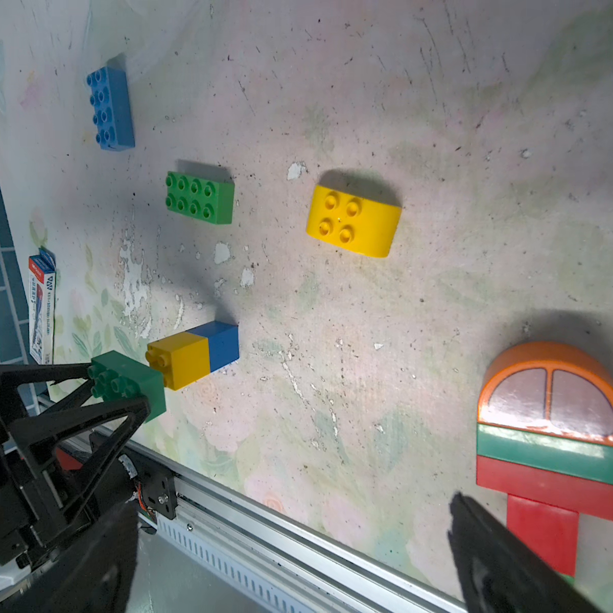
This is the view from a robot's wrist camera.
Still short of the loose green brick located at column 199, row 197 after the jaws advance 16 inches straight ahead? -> Nope
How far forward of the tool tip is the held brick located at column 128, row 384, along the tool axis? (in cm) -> ~12.9 centimeters
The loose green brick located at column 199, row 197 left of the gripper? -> Yep
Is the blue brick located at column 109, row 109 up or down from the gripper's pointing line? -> Up
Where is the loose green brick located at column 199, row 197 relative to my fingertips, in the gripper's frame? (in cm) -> 7.6 centimeters left, then 4.1 centimeters up, then 24.4 centimeters forward
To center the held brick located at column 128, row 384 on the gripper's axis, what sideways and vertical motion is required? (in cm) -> 10.9 centimeters left, then 5.7 centimeters down
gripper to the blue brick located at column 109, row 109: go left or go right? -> Left
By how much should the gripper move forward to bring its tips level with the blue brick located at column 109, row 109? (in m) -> ~0.328 meters
